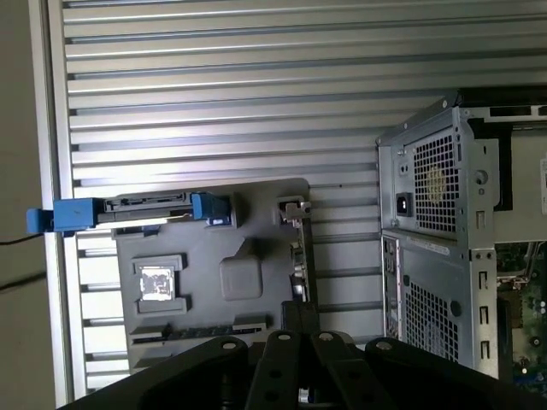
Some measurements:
In this picture, how far from the camera is the spot at (509, 359) (centimetres)? Digits only. -> 22.3
Of the spot at (32, 307) and the spot at (269, 244), which has the smaller depth? -> spot at (269, 244)
Between the thin dark strip located at (197, 329) and the spot at (10, 199), what's closest to the camera? -> thin dark strip located at (197, 329)
What is the depth value of the grey holder located at (264, 196) (centimetres)? Digits only. -> 37.0
How far away from the viewer does the spot at (376, 131) sit (centimetres)? Digits only. -> 37.6
If you stretched a string from the thin dark strip located at (197, 329) straight to the spot at (509, 359), how long would it be (centimetres)? Digits only. -> 28.6
distance camera the spot at (276, 123)
(Unit: centimetres) Digits only. -> 37.6
